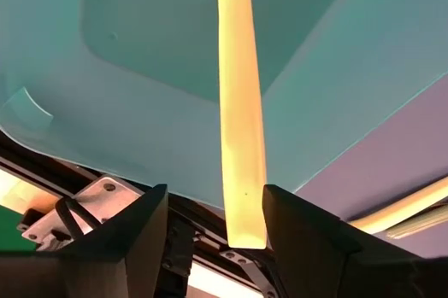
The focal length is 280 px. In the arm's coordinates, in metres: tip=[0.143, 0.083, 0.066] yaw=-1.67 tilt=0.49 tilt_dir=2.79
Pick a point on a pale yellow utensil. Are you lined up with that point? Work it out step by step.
Pale yellow utensil: pixel (240, 119)
Spot straight below the gripper: (216, 171)
Error right in the picture: about 0.007 m
Error up in the picture: about 0.020 m
Picture right, in the arm's axes = (cos(yaw), sin(yaw)) = (cos(-1.67), sin(-1.67)) = (-0.099, -0.995)
Picture up, in the arm's axes = (-sin(yaw), cos(yaw)) = (0.995, -0.099)
Move = error right * picture right + error up * picture up = 0.007 * (-0.099, -0.995) + 0.020 * (0.995, -0.099) = (0.019, -0.009) m
Goal = tip + move = (0.143, 0.083) + (0.019, -0.009) = (0.162, 0.074) m
Distance to move = sqrt(0.019^2 + (-0.009)^2) = 0.021 m
Lined up (within 0.02 m)? 0.021 >= 0.02, so no
